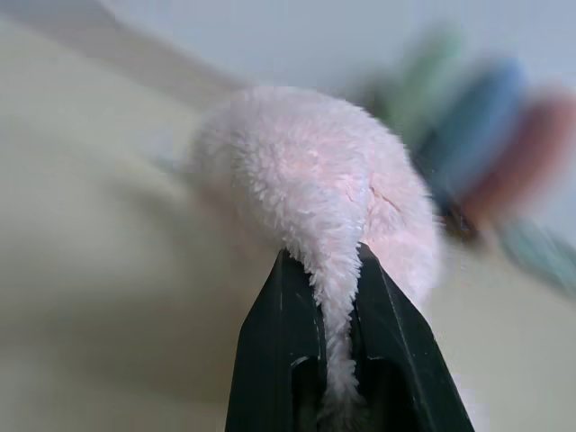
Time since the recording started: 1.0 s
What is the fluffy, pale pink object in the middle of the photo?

A fuzzy pink cloth

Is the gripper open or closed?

The gripper is closed on part of the fuzzy material, with its fingertips close together.

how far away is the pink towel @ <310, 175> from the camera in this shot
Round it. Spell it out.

nine centimetres

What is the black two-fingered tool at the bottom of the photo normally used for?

It is used for gripping and picking up objects.

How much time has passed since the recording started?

1.0 s has passed since the recording started.

